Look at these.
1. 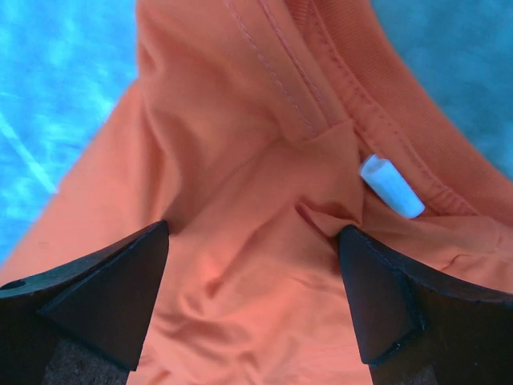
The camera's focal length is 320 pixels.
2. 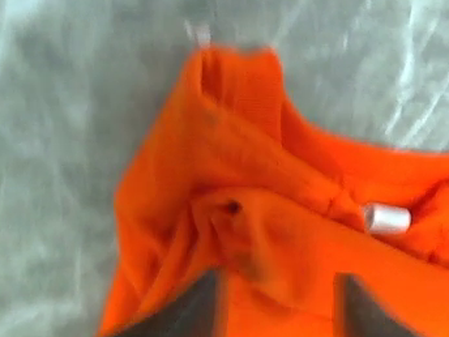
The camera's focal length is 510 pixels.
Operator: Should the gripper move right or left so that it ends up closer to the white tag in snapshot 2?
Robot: right
